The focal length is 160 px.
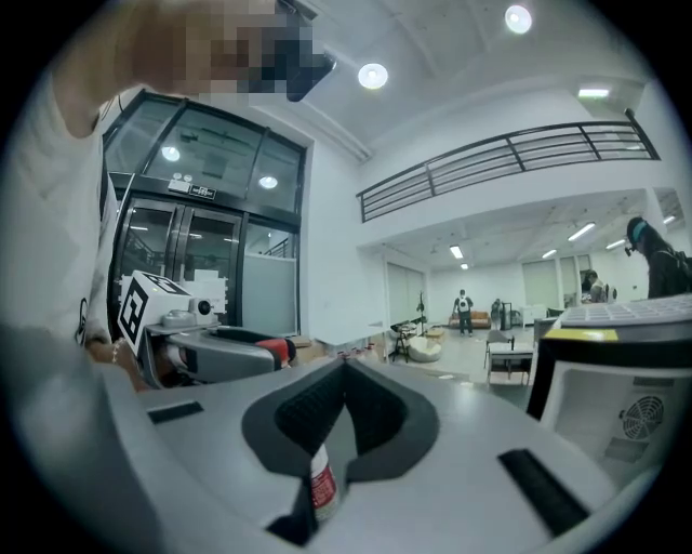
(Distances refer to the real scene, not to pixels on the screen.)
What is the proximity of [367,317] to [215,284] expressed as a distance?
280.5 cm

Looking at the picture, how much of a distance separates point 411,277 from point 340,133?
4915mm

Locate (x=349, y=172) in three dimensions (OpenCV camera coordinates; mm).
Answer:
(20, -2529, 3495)

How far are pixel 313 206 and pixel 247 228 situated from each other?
1.162 metres

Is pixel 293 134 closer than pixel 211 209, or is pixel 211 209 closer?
pixel 211 209

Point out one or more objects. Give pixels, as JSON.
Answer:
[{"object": "bottle", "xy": [321, 484]}]

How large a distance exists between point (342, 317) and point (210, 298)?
2097mm

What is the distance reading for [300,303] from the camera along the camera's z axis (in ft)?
8.399

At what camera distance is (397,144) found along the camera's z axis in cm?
299.6

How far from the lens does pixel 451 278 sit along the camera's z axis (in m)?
6.293

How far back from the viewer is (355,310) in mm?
3188

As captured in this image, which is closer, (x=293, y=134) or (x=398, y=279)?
(x=293, y=134)

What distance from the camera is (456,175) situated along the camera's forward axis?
217.4 centimetres

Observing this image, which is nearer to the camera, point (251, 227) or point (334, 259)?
point (251, 227)

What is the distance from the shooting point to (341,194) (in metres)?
3.189

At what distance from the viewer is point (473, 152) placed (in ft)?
6.354

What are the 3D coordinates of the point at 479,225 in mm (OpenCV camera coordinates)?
(2494, -1001, 2532)

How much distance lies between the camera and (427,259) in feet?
17.972
